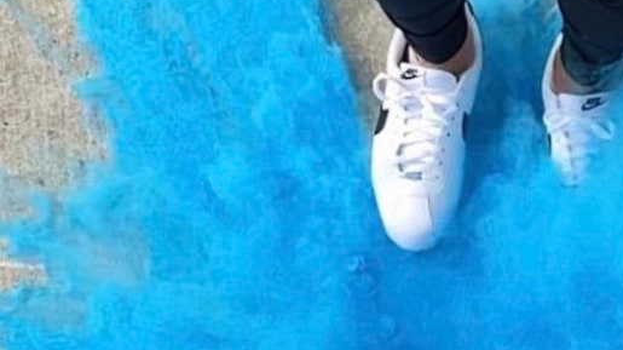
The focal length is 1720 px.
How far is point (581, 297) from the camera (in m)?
1.862
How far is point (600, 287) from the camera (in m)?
1.861
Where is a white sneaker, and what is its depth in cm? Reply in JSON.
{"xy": [421, 143], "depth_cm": 187.1}
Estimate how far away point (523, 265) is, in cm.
187.8
